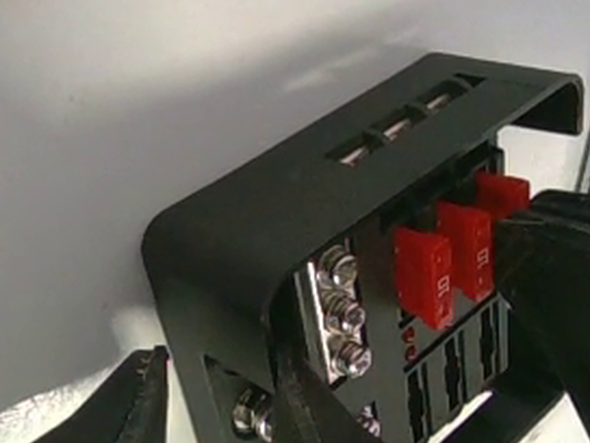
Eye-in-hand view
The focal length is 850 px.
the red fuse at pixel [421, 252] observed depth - 150 mm
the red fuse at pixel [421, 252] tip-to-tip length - 16 mm
